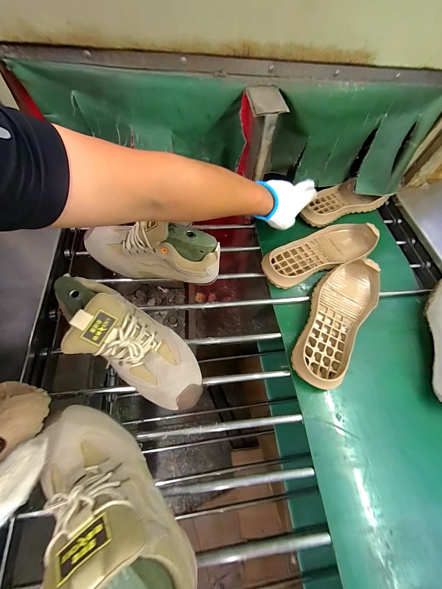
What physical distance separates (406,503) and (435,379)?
0.644 feet

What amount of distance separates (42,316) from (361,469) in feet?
1.929

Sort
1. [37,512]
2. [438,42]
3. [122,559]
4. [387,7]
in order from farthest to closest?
1. [438,42]
2. [387,7]
3. [37,512]
4. [122,559]

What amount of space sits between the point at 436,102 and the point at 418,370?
556 mm

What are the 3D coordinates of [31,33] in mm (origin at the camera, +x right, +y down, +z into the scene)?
(-266, -368, 322)

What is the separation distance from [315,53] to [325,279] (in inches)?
15.54

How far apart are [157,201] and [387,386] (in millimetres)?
491

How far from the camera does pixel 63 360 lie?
58.4 cm

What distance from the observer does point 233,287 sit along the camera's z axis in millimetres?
748

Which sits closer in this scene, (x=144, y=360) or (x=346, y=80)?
(x=144, y=360)

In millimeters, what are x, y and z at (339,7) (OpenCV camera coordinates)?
(185, -449, 358)

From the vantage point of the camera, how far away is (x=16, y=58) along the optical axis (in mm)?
355

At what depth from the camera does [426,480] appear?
0.348 metres

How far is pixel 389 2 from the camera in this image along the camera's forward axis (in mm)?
353

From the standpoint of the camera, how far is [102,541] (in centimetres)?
19.8

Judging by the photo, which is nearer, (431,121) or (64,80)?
(64,80)

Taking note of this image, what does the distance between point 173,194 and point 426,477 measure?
0.550 m

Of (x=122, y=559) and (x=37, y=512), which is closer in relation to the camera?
(x=122, y=559)

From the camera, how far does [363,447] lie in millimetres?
355

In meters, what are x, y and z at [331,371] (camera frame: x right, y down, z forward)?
(0.188, 0.132, 0.391)

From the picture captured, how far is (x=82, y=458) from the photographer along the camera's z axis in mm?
276

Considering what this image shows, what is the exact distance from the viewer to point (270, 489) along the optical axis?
0.612 meters

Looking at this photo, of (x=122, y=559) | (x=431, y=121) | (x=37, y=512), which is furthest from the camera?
(x=431, y=121)
